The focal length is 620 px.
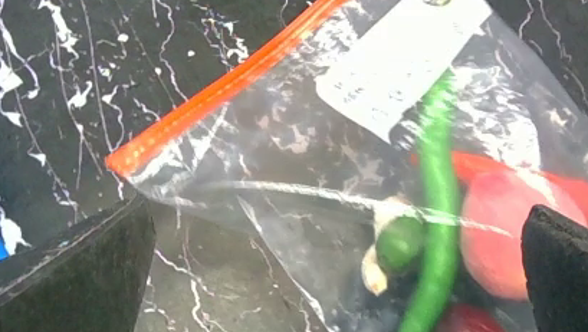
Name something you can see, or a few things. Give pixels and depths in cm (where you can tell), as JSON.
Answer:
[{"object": "pink-red round fruit", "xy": [499, 232]}, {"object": "long green pepper", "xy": [434, 232], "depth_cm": 36.0}]

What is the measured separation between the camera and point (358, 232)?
1.254 ft

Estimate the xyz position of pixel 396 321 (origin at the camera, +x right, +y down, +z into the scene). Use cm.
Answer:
(6.1, 9.2, 37.0)

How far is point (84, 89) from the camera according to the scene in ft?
1.402

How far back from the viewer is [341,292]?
0.384 meters

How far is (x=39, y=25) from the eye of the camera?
0.441 meters

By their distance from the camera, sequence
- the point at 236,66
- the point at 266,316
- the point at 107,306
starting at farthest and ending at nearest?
1. the point at 236,66
2. the point at 266,316
3. the point at 107,306

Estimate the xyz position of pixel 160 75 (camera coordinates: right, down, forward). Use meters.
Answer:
(-0.092, -0.063, 0.439)

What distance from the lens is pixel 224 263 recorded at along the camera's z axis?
0.398 m

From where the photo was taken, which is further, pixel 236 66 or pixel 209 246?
pixel 236 66

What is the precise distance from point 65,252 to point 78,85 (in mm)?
342

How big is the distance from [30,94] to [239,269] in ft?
0.594

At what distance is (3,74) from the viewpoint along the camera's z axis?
0.425 meters

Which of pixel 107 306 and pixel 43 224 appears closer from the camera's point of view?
pixel 107 306

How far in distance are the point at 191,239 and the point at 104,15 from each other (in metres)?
0.177

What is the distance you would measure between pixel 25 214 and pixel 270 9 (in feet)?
0.728

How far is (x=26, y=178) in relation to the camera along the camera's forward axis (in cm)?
40.2

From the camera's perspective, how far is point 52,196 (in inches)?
15.75
